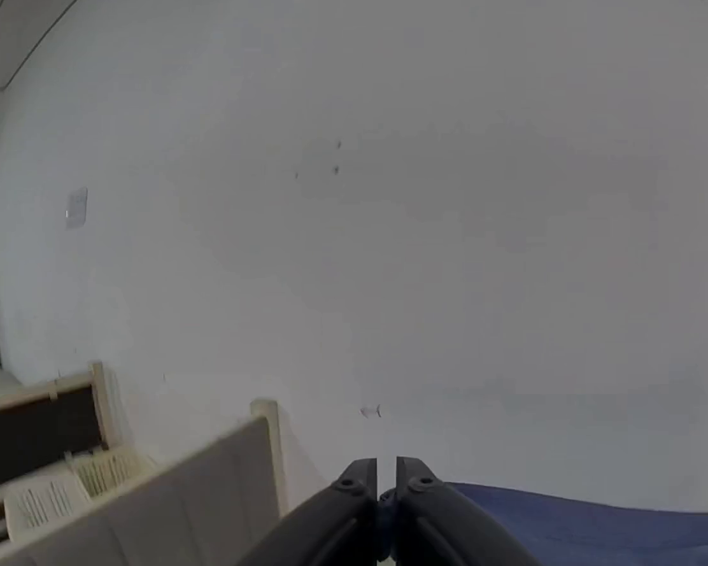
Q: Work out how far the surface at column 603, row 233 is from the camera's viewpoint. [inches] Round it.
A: About 23in.
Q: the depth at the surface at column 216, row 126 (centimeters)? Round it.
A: About 95cm.
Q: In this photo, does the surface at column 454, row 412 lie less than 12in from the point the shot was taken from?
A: No.
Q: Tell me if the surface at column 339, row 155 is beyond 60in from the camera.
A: No.
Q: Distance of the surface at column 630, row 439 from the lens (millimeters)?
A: About 554mm.
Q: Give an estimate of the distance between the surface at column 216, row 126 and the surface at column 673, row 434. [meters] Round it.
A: About 1.38m.
